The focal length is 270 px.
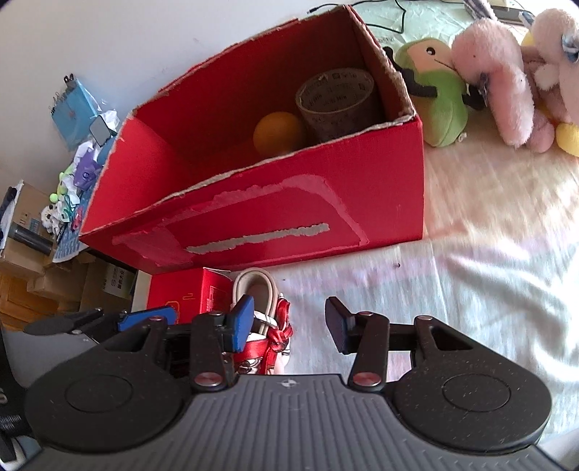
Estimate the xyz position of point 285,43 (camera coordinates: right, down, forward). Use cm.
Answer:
(-0.4, -19.4, 22.4)

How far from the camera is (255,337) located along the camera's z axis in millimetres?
192

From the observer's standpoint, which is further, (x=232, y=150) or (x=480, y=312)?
(x=232, y=150)

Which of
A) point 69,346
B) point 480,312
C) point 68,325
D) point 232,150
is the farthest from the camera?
point 232,150

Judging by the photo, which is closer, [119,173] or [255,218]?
[255,218]

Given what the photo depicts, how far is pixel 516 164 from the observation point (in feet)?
0.603

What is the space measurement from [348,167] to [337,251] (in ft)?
0.341

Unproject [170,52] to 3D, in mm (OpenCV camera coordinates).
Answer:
(-330, -504, 570)

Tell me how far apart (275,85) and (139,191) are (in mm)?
205

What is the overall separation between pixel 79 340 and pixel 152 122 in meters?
0.294

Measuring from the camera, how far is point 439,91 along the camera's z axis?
18.7cm

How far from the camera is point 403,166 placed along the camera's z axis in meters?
0.127

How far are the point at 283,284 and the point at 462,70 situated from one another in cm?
26.3

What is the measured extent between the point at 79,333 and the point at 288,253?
0.561 ft

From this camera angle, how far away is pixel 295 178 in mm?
136

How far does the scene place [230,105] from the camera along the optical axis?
0.974 ft

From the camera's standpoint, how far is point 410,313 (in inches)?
7.32

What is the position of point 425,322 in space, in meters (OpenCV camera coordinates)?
(0.048, 0.031, 0.083)

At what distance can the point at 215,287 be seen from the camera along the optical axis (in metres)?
0.238

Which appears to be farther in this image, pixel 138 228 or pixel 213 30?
pixel 213 30

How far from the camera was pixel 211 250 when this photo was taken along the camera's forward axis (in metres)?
0.215

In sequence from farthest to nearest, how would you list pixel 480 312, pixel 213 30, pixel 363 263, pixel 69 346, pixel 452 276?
pixel 213 30 → pixel 363 263 → pixel 452 276 → pixel 480 312 → pixel 69 346

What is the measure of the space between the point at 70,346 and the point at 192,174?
310mm
